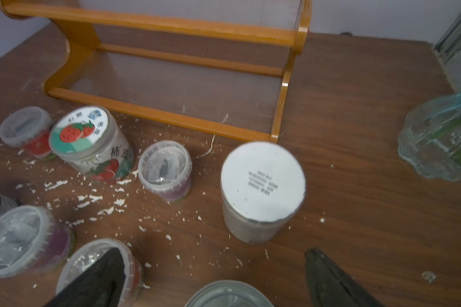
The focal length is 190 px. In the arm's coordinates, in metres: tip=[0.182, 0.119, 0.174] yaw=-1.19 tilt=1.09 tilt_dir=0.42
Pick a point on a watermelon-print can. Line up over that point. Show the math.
Watermelon-print can: pixel (88, 140)
Spot straight below the gripper: (221, 284)
Offset right in the picture ≈ -0.169 m
Offset up in the picture ≈ 0.141 m
Picture right, in the arm's axes = (cos(yaw), sin(yaw)) = (cos(-1.19), sin(-1.19)) = (0.372, -0.928)
Picture up, in the arm's axes = (-sin(yaw), cos(yaw)) = (0.928, 0.372)
Move = offset right * picture right + offset up * picture up = -0.169 * (0.372, -0.928) + 0.141 * (0.928, 0.372) = (0.068, 0.209) m
Target = tip + move = (0.182, 0.119) + (0.068, 0.209) = (0.250, 0.328) m
Distance to move = sqrt(0.068^2 + 0.209^2) = 0.220 m
Lined up to begin with (within 0.02 m)? 0.220 >= 0.02, so no
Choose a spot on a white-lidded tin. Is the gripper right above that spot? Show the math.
White-lidded tin: pixel (261, 174)
Spot straight below the gripper: (221, 284)
Offset right in the picture ≈ 0.045 m
Offset up in the picture ≈ 0.084 m
Picture right, in the arm's axes = (cos(yaw), sin(yaw)) = (cos(-1.19), sin(-1.19)) = (0.372, -0.928)
Picture up, in the arm's axes = (-sin(yaw), cos(yaw)) = (0.928, 0.372)
Move = offset right * picture right + offset up * picture up = 0.045 * (0.372, -0.928) + 0.084 * (0.928, 0.372) = (0.095, -0.011) m
Target = tip + move = (0.182, 0.119) + (0.095, -0.011) = (0.277, 0.108) m
Distance to move = sqrt(0.095^2 + (-0.011)^2) = 0.096 m
Lined up (within 0.02 m)? 0.096 >= 0.02, so no
